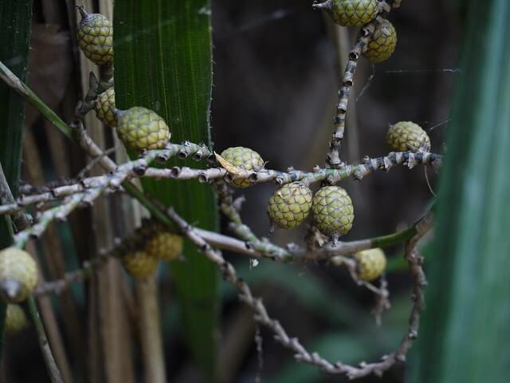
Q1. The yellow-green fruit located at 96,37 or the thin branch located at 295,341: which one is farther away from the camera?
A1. thin branch

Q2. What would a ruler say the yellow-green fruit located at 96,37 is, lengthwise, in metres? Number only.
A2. 0.020

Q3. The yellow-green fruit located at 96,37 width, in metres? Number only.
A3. 0.012

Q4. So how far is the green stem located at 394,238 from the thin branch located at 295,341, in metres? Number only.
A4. 0.062

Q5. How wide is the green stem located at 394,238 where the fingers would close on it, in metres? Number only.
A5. 0.004

